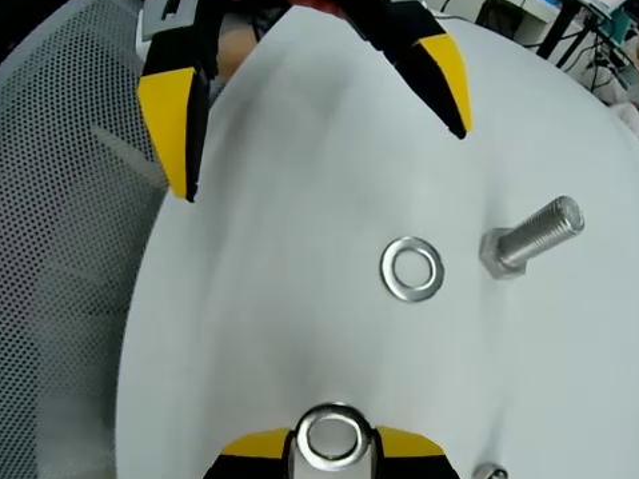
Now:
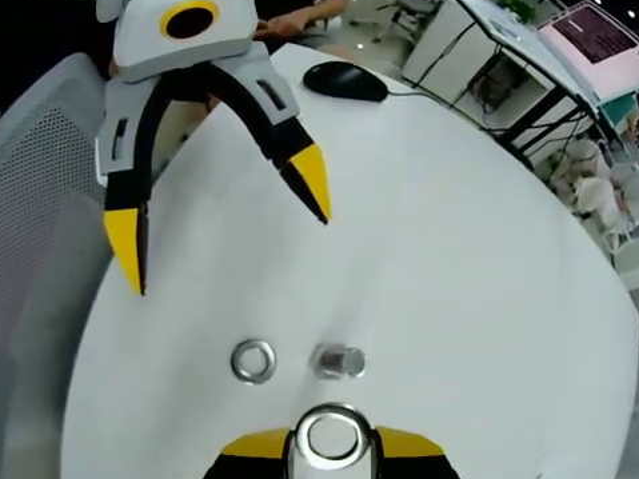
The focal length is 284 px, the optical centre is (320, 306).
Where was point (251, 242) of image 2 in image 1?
[362, 132]
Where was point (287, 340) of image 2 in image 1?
[447, 238]
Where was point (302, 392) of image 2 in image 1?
[481, 306]
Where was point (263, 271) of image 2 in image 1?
[390, 160]
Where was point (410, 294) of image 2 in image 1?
[543, 182]
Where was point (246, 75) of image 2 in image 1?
out of view
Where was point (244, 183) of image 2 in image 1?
[329, 84]
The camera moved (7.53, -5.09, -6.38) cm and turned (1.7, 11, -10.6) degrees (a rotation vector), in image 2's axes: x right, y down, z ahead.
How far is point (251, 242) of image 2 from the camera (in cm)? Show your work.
In image 1: (362, 132)
Lens distortion: too large to triangulate
Depth by eye ≈ 23.2 cm
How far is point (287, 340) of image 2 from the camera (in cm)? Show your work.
In image 1: (447, 238)
Lens distortion: too large to triangulate
Depth by eye ≈ 22.5 cm
